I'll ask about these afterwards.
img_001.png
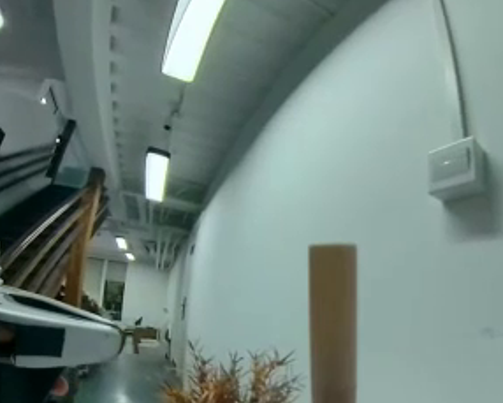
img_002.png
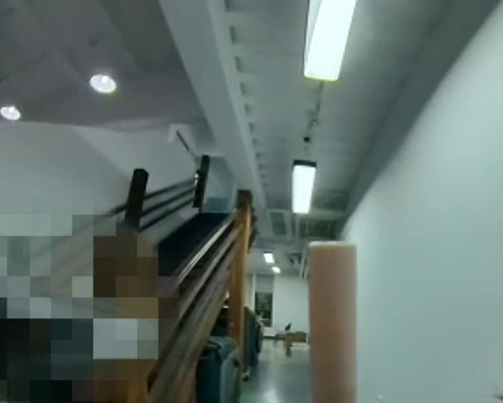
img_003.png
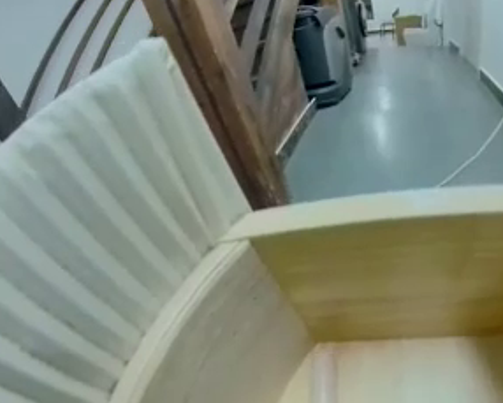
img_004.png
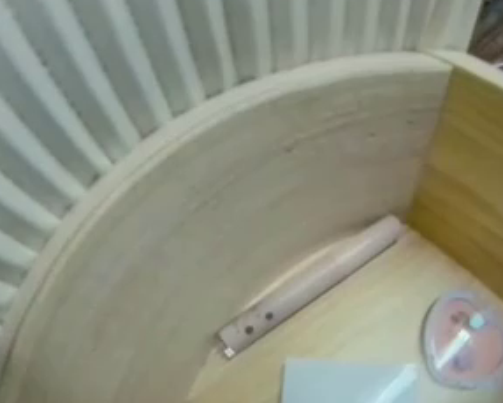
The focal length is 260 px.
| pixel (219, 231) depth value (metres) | 0.11 |
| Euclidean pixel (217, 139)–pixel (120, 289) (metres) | 0.06 |
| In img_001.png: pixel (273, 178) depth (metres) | 1.29 |
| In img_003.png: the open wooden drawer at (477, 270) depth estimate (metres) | 0.08 |
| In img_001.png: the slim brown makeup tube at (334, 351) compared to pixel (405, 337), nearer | slim brown makeup tube at (334, 351) |
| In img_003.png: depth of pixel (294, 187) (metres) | 1.36 |
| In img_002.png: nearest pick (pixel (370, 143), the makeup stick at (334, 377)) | makeup stick at (334, 377) |
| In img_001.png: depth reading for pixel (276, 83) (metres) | 1.87 |
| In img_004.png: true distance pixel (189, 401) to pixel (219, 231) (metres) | 0.10 |
